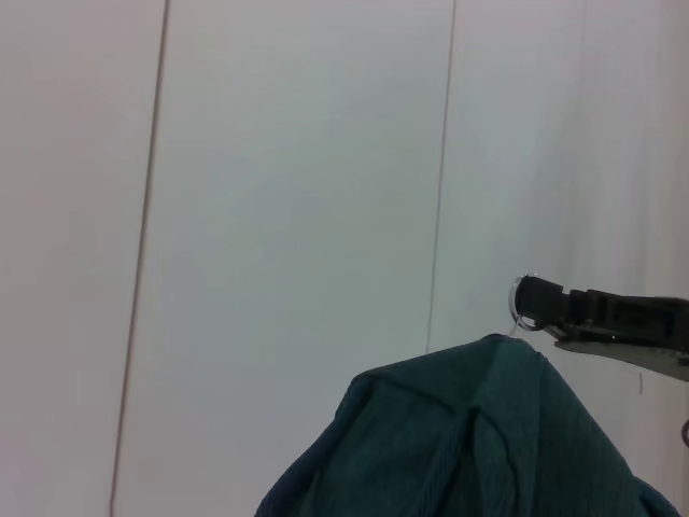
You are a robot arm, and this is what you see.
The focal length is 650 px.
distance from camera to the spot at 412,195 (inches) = 28.0
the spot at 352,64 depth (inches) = 24.9
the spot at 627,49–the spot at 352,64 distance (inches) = 28.9
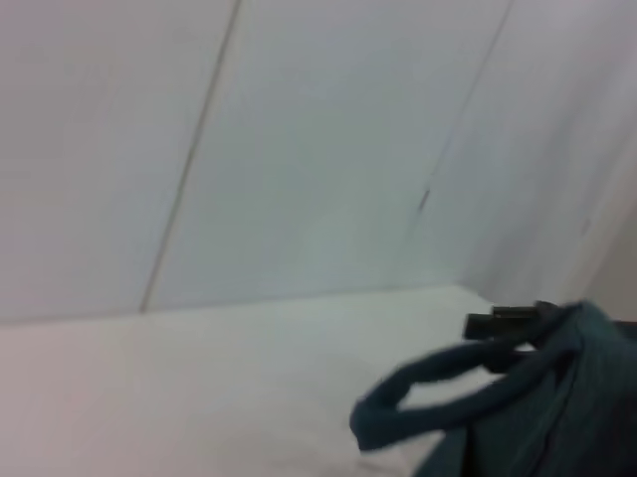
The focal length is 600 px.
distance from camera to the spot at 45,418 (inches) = 13.9
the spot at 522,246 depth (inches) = 43.5
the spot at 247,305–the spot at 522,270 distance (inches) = 29.4
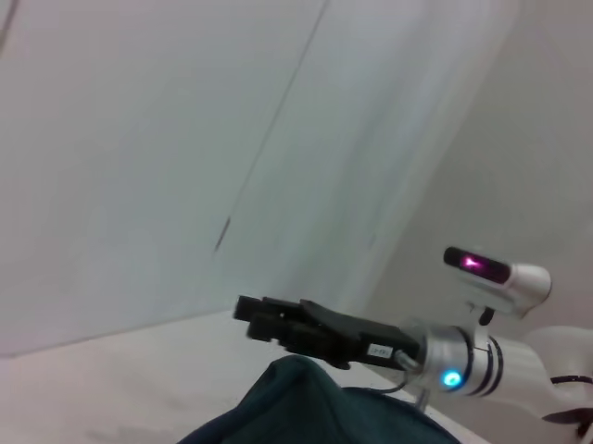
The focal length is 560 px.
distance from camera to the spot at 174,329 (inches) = 27.5
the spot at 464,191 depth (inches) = 63.9
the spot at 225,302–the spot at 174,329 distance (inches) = 5.5
